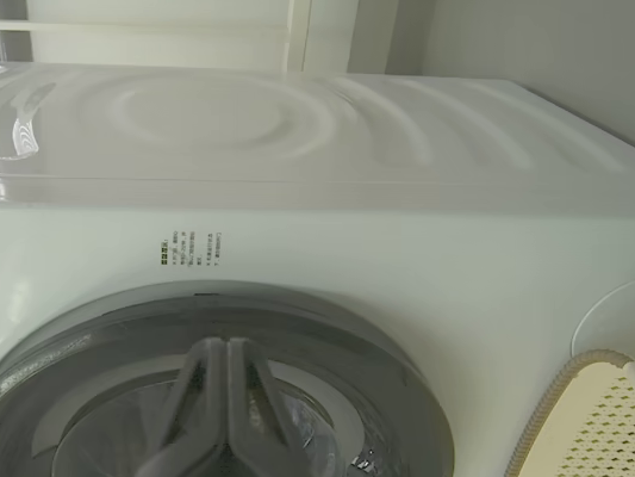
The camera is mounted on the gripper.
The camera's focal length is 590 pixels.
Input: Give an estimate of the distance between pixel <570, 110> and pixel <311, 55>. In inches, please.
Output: 28.8 in
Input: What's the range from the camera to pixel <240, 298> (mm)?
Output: 453 mm
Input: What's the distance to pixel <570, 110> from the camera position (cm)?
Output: 83.1 cm
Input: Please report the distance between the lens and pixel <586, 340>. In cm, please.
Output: 57.1 cm
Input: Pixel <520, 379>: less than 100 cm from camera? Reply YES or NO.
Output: YES
